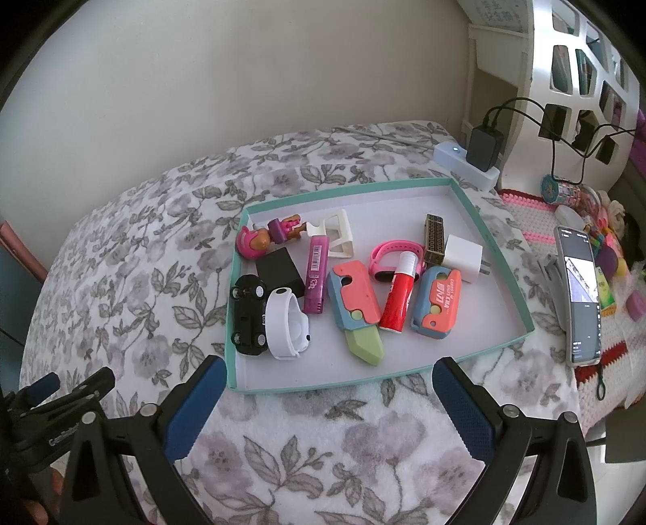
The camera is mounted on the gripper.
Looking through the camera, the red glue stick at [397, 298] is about 20.7 cm away.
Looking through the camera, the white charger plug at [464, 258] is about 21.9 cm away.
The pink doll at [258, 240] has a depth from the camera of 25.4 cm.
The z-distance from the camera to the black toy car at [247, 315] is 21.4 cm.
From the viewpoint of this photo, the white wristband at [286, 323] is 19.2 cm away.
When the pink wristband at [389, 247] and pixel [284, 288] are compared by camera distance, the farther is the pink wristband at [389, 247].
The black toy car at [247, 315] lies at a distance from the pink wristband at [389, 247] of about 16.0 cm.
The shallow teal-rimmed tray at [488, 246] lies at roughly 23.8 cm from the camera.
